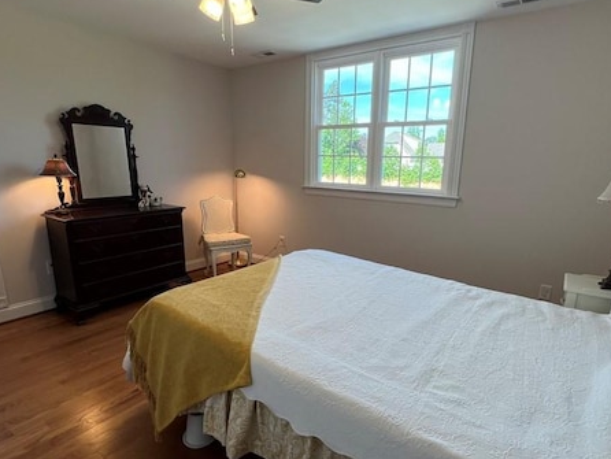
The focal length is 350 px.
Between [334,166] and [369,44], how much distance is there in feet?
3.85

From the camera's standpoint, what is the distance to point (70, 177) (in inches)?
122

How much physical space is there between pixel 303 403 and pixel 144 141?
3.37 metres

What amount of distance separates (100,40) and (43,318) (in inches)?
97.0

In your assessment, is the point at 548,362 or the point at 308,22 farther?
the point at 308,22

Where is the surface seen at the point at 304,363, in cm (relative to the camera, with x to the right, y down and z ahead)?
(0, 47, 121)

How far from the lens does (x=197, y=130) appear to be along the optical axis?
13.6 ft

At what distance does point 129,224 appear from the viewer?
3206mm

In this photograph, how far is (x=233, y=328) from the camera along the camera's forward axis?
56.8 inches

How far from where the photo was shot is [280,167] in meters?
4.12

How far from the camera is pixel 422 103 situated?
10.2ft

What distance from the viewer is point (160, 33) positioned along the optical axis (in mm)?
3211

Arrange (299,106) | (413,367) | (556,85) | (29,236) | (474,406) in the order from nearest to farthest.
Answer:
(474,406)
(413,367)
(556,85)
(29,236)
(299,106)

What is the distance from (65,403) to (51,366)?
47 cm

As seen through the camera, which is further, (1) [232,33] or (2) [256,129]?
(2) [256,129]

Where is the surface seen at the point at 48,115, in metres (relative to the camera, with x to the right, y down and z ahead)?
(-2.12, -0.93, 3.06)

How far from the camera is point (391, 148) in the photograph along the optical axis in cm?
335

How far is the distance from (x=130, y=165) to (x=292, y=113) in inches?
68.2

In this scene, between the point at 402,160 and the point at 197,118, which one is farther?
the point at 197,118

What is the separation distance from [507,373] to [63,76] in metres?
3.79

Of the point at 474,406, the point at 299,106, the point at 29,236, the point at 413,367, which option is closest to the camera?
the point at 474,406

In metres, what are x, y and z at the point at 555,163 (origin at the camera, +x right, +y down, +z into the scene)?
(1.84, -0.48, 2.51)

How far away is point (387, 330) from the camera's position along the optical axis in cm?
147
